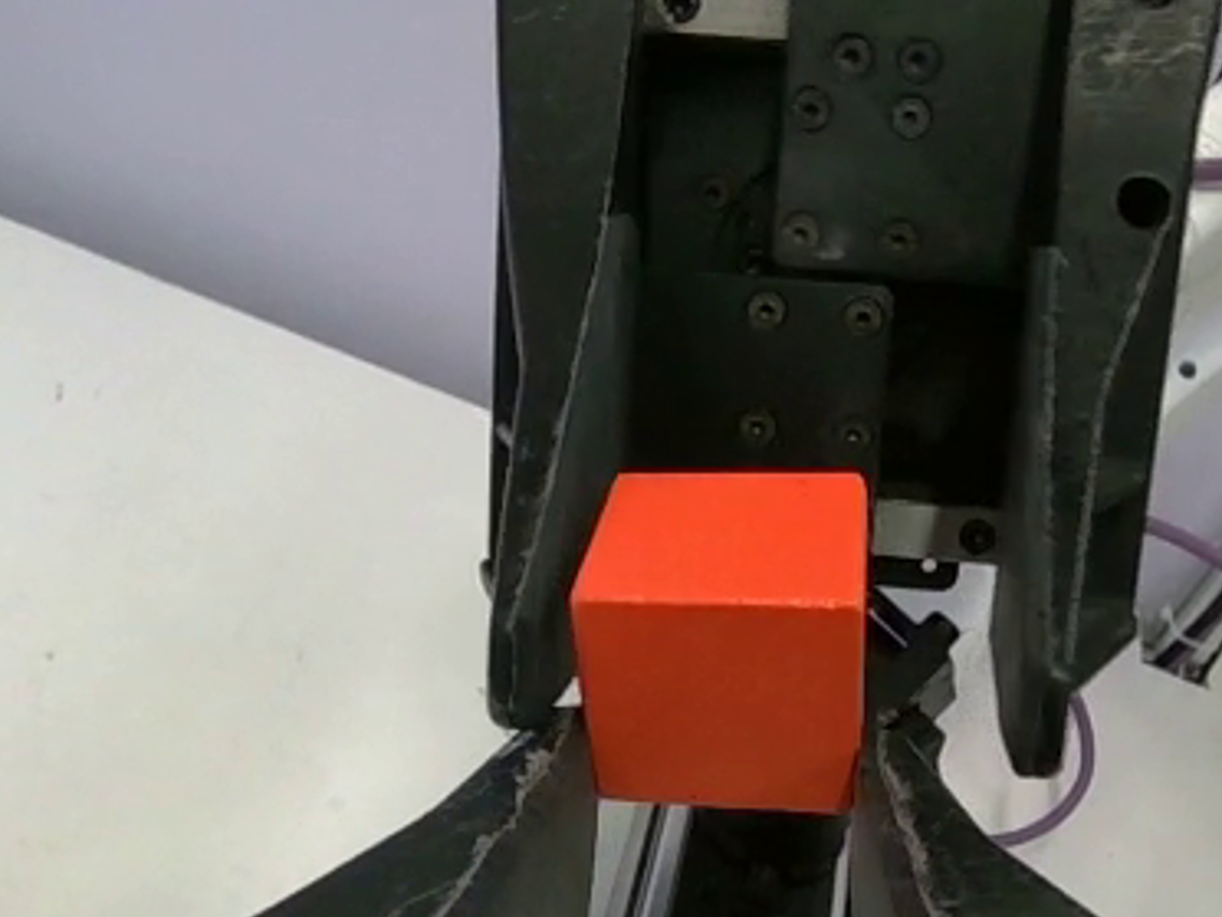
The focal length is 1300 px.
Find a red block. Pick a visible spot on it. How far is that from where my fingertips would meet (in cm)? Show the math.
Where the fingertips would meet: at (722, 755), depth ≈ 14.9 cm
Red block: at (721, 589), depth ≈ 13.3 cm
Forward = object depth − fingertip depth = 13.3 − 14.9 = -1.6 cm
Right of the fingertips ≈ 0.0 cm
Down from the fingertips ≈ -1.9 cm
Straight-line distance = √(forward² + right² + down²) = √((-1.6)² + 0.0² + (-1.9)²) = 2.5 cm
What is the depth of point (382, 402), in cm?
72.1
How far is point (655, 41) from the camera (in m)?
0.189
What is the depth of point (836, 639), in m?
0.134
